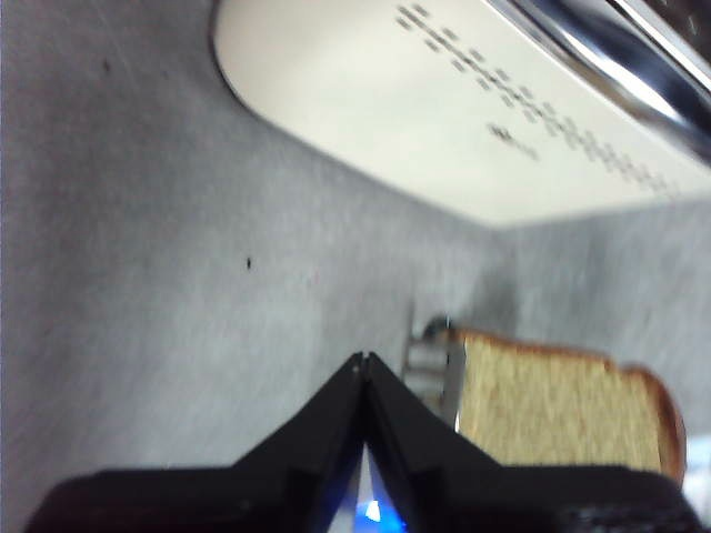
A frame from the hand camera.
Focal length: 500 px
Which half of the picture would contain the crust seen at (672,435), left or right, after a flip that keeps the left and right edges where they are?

right

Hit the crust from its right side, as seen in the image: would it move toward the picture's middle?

yes

